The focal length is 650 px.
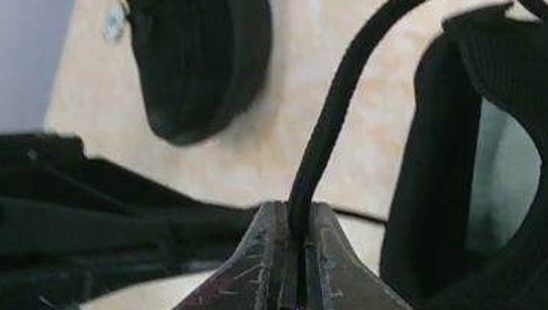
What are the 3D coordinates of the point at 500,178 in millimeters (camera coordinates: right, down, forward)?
(86, 9, 239)

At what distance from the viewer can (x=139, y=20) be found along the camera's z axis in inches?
16.86

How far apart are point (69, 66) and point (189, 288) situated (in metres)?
0.32

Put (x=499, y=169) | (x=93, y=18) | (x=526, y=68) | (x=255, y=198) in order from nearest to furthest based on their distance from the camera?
(x=526, y=68) → (x=499, y=169) → (x=255, y=198) → (x=93, y=18)

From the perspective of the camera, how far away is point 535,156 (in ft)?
0.74

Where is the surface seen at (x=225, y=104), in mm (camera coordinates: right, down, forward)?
(-31, -33, 423)

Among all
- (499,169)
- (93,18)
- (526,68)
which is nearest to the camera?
(526,68)

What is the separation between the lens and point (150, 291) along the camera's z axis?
1.713 feet

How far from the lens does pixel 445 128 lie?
22.9cm

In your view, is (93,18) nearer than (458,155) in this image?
No

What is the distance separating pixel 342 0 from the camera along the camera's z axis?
39.7 cm

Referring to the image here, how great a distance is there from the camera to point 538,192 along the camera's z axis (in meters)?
0.19

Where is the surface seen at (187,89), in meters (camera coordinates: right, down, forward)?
(-0.054, -0.042, 0.414)

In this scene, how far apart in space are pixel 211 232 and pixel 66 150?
0.07m

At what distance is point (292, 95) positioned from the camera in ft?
1.38

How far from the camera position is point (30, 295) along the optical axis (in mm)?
192

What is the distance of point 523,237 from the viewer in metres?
0.19

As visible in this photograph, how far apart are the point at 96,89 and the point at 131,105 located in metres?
0.07

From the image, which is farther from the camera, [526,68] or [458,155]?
[458,155]

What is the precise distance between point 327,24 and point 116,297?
30.5cm

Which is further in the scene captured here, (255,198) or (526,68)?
(255,198)

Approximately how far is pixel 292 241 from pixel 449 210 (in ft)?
0.47

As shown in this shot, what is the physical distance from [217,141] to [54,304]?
28.9 cm
